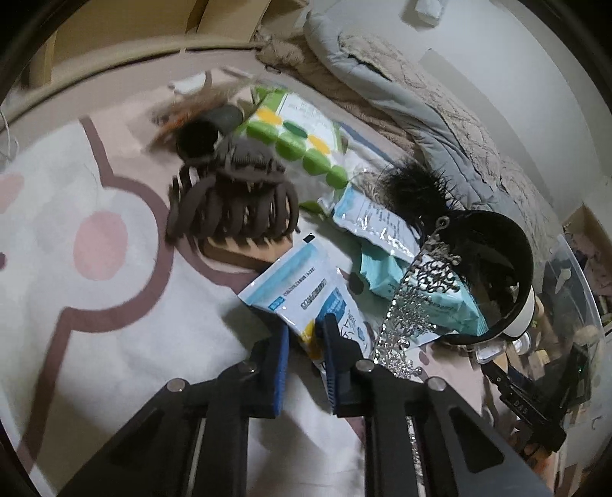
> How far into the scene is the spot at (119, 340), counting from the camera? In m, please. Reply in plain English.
0.09 m or so.
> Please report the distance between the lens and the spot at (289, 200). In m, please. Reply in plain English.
It's roughly 0.15 m from the lens.
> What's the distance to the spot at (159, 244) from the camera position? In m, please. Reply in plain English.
I'd say 0.13 m.
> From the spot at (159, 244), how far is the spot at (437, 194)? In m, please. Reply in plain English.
~0.28 m
